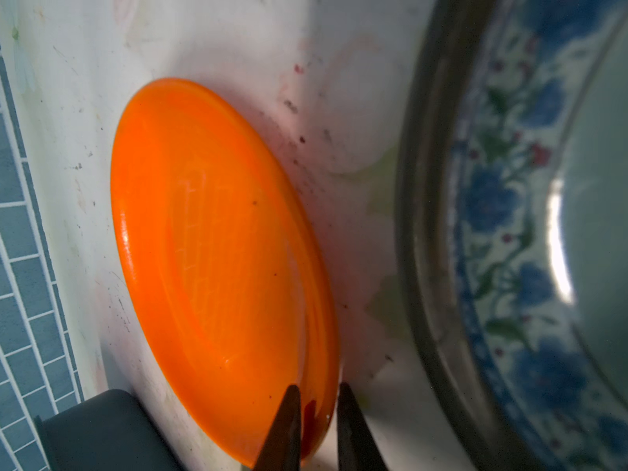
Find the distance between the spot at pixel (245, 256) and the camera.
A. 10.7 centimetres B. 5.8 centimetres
A
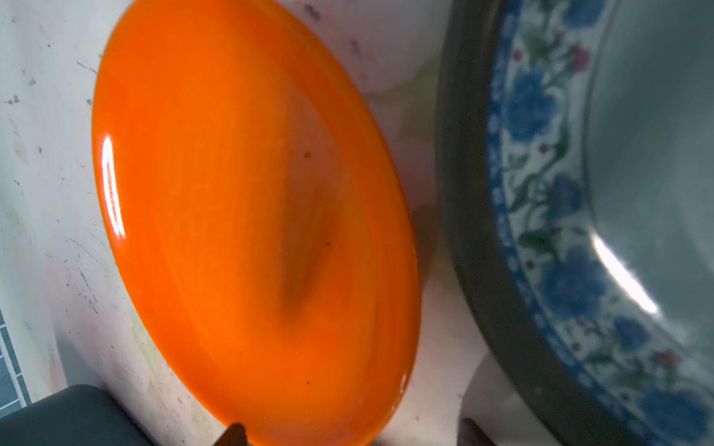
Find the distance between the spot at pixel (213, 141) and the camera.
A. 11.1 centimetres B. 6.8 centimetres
A
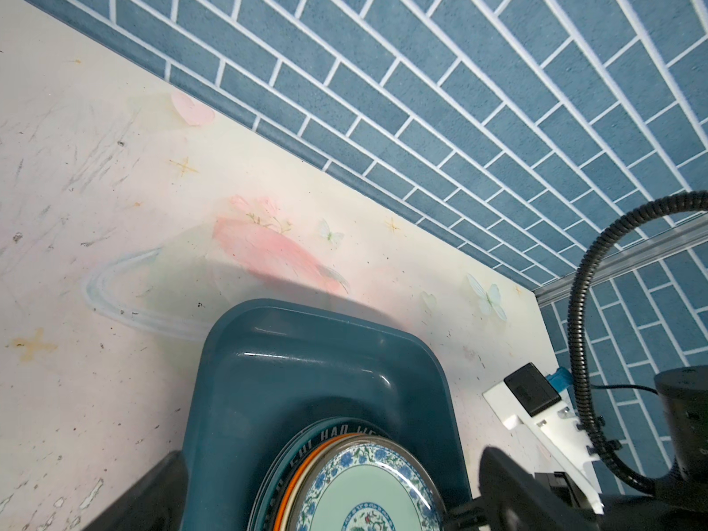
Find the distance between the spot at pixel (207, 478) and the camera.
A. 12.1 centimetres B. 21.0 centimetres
B
